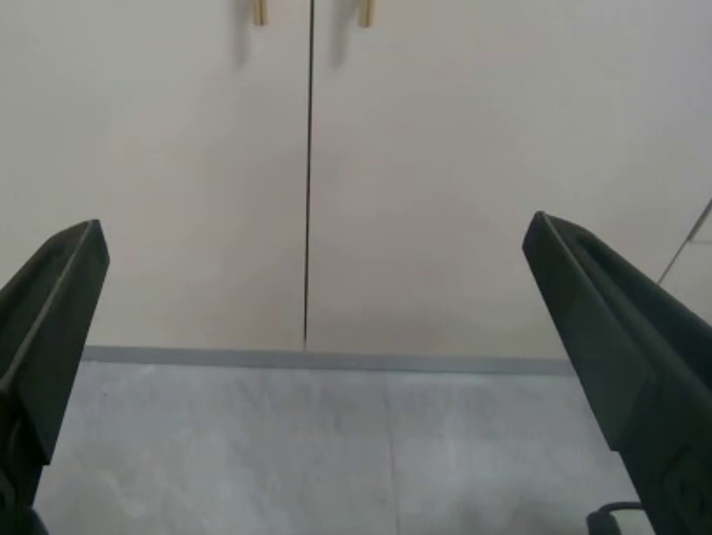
Estimate the camera's range to pixel x=145, y=232. ~57.5cm
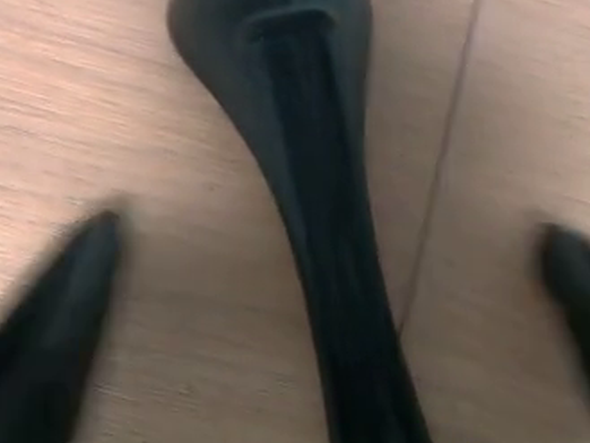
Estimate the camera's range to pixel x=513, y=266. ~14.2cm
